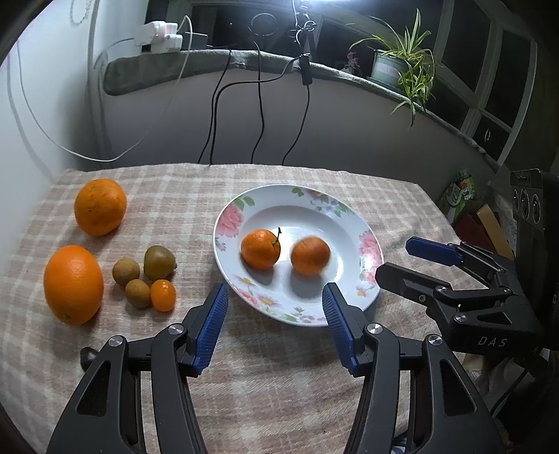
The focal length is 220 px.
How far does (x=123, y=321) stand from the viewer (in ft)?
0.467

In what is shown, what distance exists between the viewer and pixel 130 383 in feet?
0.162

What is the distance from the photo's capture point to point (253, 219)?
0.238 meters

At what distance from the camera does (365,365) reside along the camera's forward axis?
6.1 cm

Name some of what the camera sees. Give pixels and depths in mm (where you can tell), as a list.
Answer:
- flowered white plate (367,244): 229 mm
- checked cloth (280,377): 141 mm
- potted plant (402,66)
- stem (279,232)
- kumquat (163,295): 155 mm

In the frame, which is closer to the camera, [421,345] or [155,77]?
[421,345]

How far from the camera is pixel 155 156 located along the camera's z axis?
433 millimetres

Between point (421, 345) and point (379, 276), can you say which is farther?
point (379, 276)

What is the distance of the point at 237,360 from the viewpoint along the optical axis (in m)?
0.146

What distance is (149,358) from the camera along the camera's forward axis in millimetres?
61

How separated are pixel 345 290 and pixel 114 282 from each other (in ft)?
0.756

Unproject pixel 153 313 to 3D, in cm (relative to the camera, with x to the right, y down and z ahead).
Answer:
(-10.7, 7.2, 15.7)

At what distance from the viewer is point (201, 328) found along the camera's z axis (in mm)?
78

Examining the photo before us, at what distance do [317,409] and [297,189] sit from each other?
0.243 metres

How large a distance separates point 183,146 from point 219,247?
0.361 metres

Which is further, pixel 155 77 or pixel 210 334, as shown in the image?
pixel 155 77

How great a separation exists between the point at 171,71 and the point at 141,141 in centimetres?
18.0

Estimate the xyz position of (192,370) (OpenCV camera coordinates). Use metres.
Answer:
(-0.030, 0.051, 0.062)
